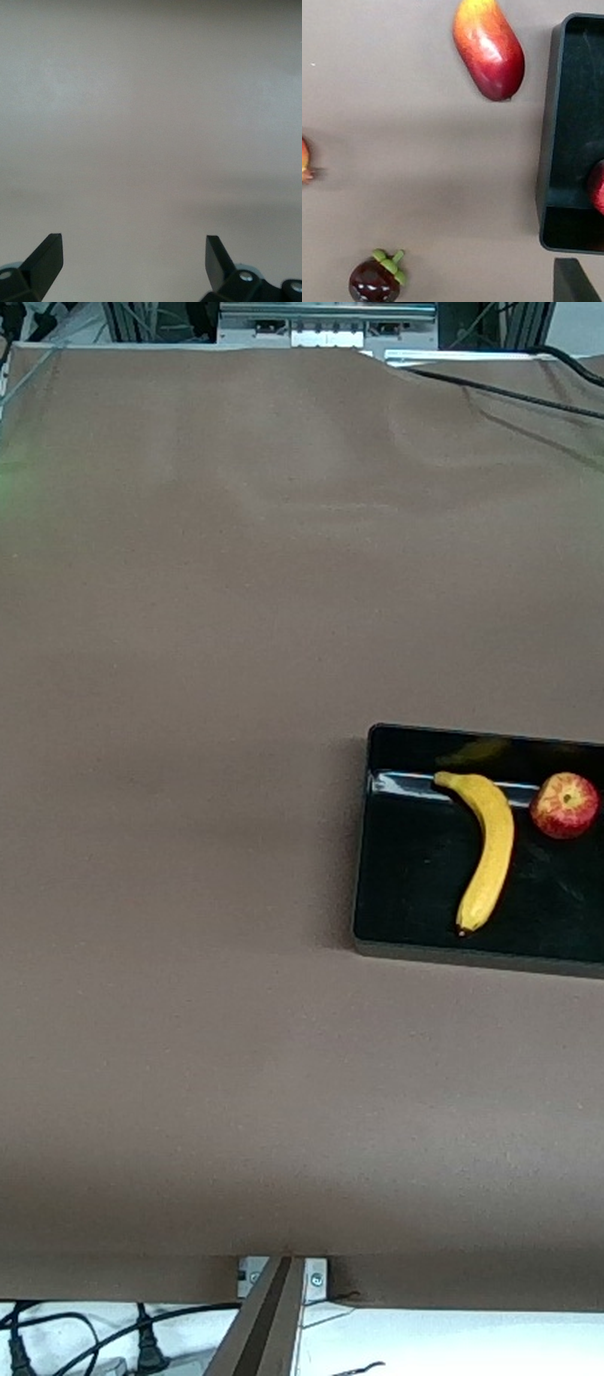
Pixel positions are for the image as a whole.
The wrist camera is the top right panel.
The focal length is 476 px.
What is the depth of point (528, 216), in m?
0.580
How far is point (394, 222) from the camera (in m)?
0.587
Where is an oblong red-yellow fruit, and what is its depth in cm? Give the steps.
Position in the image: (488, 46)
Edges: (462, 0), (514, 93)
Span in the image = √((514 − 462)² + (93 − 0)²) = 107 px
Real span ≈ 11.6 cm
Depth = focal length × real span ÷ span in the image = 476 × 11.6 ÷ 107 = 51.6 cm
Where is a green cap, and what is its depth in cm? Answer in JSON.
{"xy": [389, 265], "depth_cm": 56.2}
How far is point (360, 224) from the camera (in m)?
0.590
